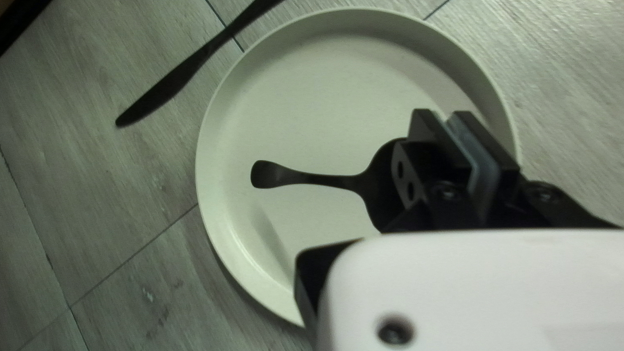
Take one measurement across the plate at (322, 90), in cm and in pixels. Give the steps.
Physical size: about 25.1 cm
Edges: (209, 238), (456, 45)
Size in the image = sqrt((456 - 209)^2 + (238 - 45)^2) = 313 px
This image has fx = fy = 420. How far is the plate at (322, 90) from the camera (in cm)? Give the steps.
Distance = focal length * physical size / size in the image = 420 * 25.1 / 313 = 33.7 cm
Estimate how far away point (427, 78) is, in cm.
33.0
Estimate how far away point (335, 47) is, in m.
0.36
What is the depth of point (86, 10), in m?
0.47
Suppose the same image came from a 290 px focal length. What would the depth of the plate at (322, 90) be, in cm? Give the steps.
Distance = focal length * physical size / size in the image = 290 * 25.1 / 313 = 23.3 cm
